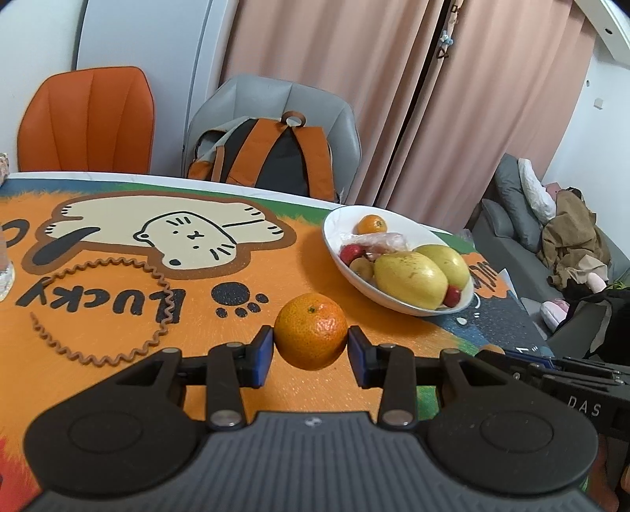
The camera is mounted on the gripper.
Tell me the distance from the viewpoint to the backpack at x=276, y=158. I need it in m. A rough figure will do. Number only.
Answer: 0.66
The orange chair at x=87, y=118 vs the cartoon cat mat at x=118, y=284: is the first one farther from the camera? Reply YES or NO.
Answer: YES.
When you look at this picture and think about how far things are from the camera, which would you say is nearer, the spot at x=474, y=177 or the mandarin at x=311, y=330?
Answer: mandarin at x=311, y=330
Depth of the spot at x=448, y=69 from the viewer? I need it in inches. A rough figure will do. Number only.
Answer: 47
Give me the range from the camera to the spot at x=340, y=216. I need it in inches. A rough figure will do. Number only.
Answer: 15
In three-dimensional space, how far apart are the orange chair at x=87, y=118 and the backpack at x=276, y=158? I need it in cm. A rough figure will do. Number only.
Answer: 66
